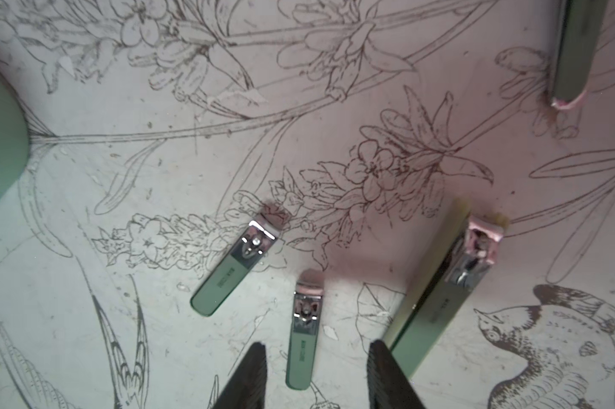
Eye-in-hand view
Input: Forward gap along the gripper's axis between gripper tips and the long clipper at (466, 257)?
A) 2.2 cm
B) 1.1 cm
Output: A
Input: Along the gripper's forward direction, how far do the fingertips have left to the small clipper at (259, 236)?
A) 3.1 cm
B) 1.5 cm
C) 6.2 cm
Output: A
Input: I'm trying to aim at the long clipper at (466, 257) — tell me the sideways and up/down shift.
A) 5.4 cm left, 2.3 cm up
B) 5.4 cm right, 2.3 cm up
C) 5.4 cm right, 2.3 cm down
D) 5.4 cm left, 2.3 cm down
Output: B
Input: lateral offset of the small clipper at (259, 236) from the gripper fingers?
A) 2.3 cm left
B) 2.3 cm right
Output: A
Input: Gripper-frame vertical error to the small clipper at (259, 236)?
A) 2.5 cm up
B) 2.5 cm down
Output: A
